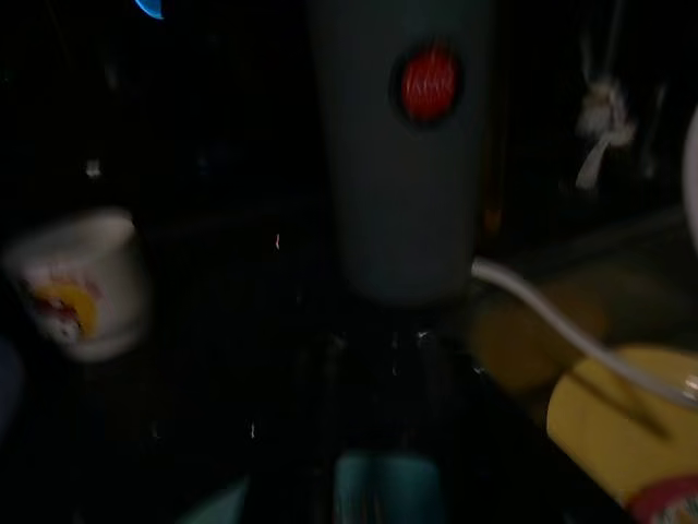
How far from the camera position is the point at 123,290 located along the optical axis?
0.305m

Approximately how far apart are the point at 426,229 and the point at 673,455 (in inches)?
13.70

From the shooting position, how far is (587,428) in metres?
0.452

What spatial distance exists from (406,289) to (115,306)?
8.24 inches

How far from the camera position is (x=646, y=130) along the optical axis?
1.759 ft

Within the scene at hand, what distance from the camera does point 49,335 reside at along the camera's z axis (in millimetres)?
302

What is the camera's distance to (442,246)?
32.5 cm

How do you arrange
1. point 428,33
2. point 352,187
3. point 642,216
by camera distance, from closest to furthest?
point 428,33, point 352,187, point 642,216

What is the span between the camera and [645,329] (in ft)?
1.690

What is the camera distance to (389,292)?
1.116 ft

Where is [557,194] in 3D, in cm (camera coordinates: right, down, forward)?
(23.1, -8.0, 49.5)

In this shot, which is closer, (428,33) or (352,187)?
(428,33)

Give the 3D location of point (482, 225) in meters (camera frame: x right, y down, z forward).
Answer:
(0.122, -0.038, 0.416)

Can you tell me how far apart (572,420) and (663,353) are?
135 millimetres

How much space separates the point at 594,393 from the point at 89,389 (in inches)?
18.83

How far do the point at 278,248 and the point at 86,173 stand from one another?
6.70 inches

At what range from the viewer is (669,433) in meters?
0.438

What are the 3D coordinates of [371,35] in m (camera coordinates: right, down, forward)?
(0.010, -0.130, 0.246)

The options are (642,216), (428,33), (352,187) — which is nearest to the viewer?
(428,33)

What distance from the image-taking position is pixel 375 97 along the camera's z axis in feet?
0.862

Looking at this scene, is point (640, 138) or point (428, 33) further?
point (640, 138)

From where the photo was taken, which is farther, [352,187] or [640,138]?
[640,138]

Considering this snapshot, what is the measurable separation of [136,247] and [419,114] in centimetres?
21.9
